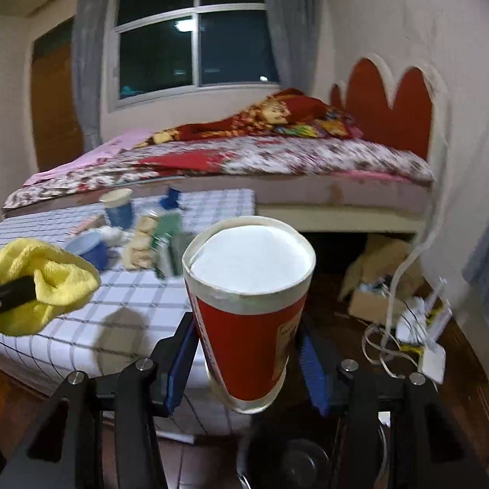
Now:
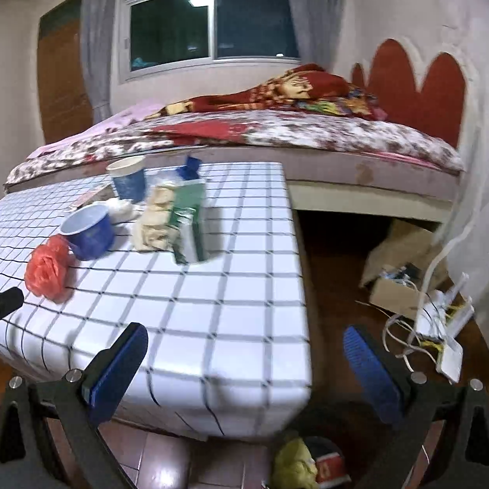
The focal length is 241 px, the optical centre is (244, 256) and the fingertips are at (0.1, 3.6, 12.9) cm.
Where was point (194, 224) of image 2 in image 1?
[169, 247]
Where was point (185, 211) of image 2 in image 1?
[163, 236]
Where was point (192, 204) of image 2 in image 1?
[169, 231]
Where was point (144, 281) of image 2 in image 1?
[132, 293]
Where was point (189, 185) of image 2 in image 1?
[168, 215]
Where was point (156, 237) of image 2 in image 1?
[141, 258]
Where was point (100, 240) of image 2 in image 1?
[96, 261]
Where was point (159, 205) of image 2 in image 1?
[144, 232]
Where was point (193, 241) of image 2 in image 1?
[169, 260]
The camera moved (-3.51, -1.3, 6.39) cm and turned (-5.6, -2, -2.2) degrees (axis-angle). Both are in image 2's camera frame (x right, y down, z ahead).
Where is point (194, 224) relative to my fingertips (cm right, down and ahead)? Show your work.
Match in image 1: (169, 247)
Lens distortion: too large to triangulate
Depth: about 23.9 cm
Right of the camera = (x - centre x) * depth / focal length = (194 - 244) * 23.9 / 241 = -5.0 cm
Down from the camera = (y - centre y) * depth / focal length = (224 - 256) * 23.9 / 241 = -3.2 cm
Offset = (right, down, depth) - fingertips = (-5.0, -3.2, 23.9) - (0.1, 3.6, 12.9) = (-5.1, -6.8, 11.0) cm
Is that point where the fingertips would close? no
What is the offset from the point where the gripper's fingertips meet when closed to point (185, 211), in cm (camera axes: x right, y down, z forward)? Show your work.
Match in image 1: (163, 236)
Lens distortion: too large to triangulate
Depth: about 25.5 cm
Right of the camera: about -6.5 cm
Down from the camera: about -4.9 cm
Offset = (right, down, depth) - fingertips = (-6.5, -4.9, 25.5) - (0.1, 3.6, 12.9) = (-6.6, -8.5, 12.6) cm
Is that point where the fingertips would close? no
